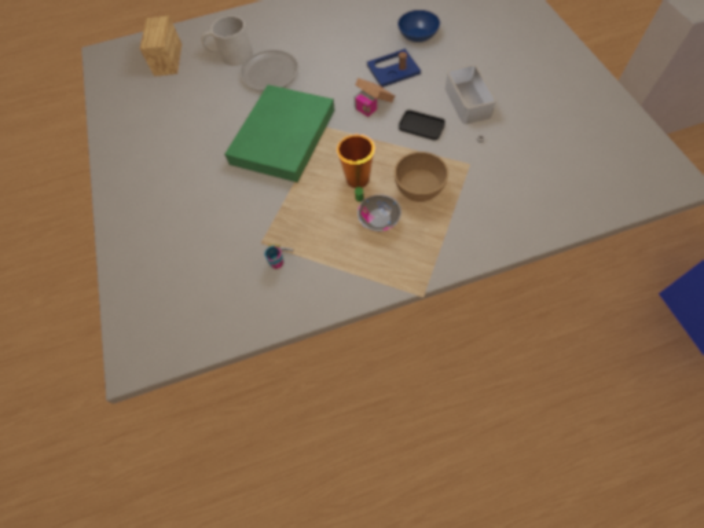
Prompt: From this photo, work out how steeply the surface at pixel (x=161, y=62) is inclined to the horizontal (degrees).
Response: 90

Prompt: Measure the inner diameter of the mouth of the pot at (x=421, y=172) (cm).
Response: 11

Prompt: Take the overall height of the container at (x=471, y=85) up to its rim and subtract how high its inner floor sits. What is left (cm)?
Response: 4

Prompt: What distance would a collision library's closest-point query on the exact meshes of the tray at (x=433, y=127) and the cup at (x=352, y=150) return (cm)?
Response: 14

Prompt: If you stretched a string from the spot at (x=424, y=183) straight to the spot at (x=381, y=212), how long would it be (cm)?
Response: 12

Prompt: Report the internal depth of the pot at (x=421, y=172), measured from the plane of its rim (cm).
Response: 4

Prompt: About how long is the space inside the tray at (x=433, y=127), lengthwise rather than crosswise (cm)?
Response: 9

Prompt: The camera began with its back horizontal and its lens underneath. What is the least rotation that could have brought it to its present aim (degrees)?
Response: 28

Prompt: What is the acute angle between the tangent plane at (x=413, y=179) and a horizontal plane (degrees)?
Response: 1

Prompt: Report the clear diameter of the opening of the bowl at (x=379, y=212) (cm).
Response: 9

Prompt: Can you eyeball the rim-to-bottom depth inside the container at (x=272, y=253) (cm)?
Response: 4

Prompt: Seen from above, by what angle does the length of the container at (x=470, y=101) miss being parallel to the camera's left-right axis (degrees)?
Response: 76

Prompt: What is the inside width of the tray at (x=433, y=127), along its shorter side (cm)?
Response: 6

